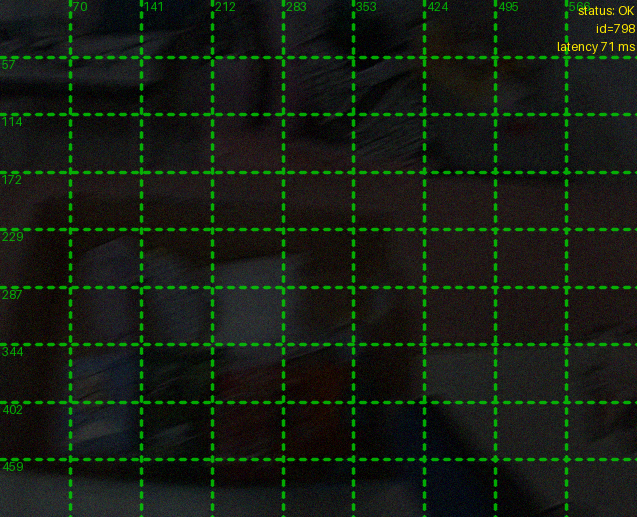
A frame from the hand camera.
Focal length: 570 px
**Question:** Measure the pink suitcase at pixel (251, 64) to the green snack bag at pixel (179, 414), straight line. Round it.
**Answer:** 87 centimetres

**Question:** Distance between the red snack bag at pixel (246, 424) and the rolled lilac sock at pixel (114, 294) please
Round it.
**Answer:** 17 centimetres

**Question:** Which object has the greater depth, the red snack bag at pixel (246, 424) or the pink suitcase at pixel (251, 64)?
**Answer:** the pink suitcase

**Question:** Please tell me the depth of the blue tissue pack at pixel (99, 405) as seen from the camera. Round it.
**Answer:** 46 centimetres

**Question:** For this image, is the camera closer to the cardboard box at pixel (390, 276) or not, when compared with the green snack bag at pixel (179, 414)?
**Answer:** no

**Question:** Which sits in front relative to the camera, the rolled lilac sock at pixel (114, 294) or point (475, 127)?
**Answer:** the rolled lilac sock at pixel (114, 294)

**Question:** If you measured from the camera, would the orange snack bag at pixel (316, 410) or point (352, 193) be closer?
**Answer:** the orange snack bag at pixel (316, 410)

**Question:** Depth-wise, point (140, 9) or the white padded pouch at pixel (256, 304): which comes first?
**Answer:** the white padded pouch at pixel (256, 304)

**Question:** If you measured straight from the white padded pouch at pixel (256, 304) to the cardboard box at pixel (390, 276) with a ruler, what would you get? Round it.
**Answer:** 13 centimetres

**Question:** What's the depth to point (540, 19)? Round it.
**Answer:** 132 centimetres

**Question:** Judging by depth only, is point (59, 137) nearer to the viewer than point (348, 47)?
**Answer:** no

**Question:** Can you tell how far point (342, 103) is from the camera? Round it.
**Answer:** 124 centimetres

